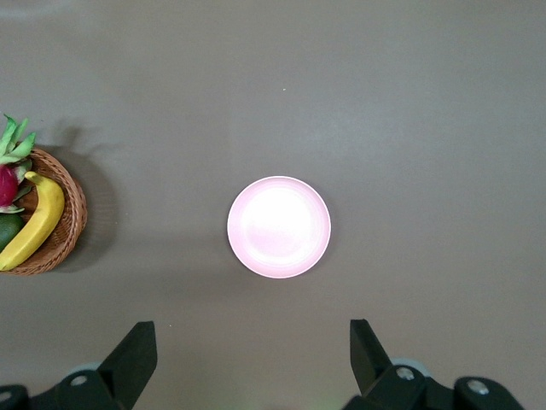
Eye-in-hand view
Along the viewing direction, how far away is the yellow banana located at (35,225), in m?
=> Its depth is about 0.607 m.
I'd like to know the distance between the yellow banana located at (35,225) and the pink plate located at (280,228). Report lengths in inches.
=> Estimated: 18.0 in.
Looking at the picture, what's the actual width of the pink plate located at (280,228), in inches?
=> Probably around 7.8 in.
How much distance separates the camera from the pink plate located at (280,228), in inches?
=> Its depth is about 25.5 in.
